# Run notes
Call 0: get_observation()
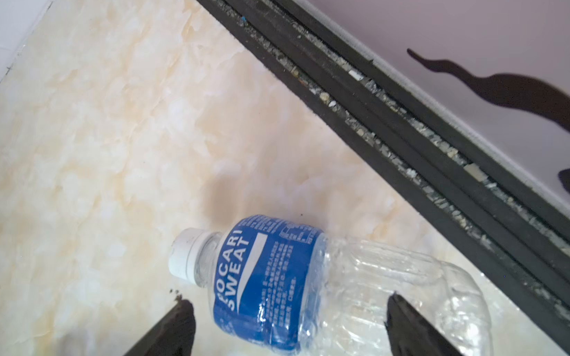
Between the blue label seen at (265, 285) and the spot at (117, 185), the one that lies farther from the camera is the spot at (117, 185).
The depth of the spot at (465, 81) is 0.144 metres.
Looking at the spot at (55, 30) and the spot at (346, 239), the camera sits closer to the spot at (346, 239).
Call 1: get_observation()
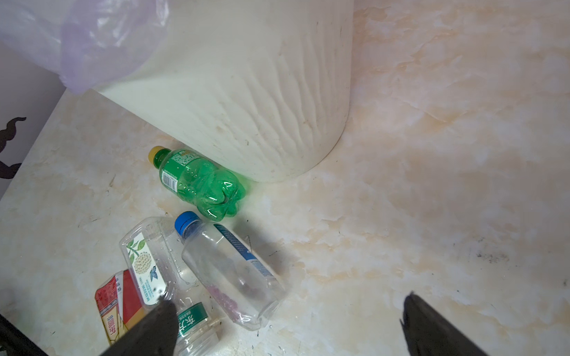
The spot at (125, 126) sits 0.454 metres from the camera.
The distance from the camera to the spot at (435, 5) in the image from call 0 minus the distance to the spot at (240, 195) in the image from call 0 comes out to -0.060 metres.
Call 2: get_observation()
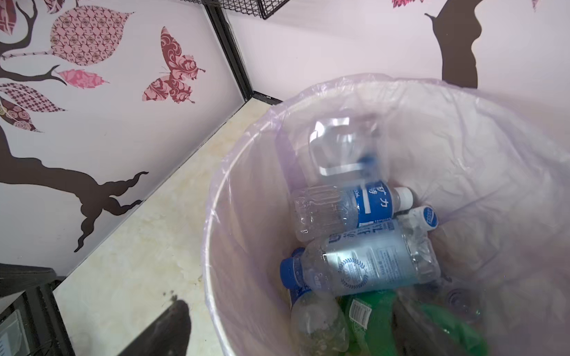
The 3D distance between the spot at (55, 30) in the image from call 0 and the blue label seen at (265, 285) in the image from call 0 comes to 0.363 metres.
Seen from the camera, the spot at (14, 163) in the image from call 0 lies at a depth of 0.270 metres.
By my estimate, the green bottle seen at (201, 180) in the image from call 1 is 0.292 metres from the camera.
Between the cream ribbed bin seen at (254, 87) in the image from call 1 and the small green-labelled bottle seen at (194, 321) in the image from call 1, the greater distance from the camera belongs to the small green-labelled bottle.
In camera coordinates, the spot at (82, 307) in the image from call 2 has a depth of 0.511 metres.
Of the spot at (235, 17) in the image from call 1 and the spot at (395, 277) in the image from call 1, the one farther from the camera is the spot at (395, 277) in the image from call 1.
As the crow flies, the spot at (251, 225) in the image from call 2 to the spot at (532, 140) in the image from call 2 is 0.239 metres.
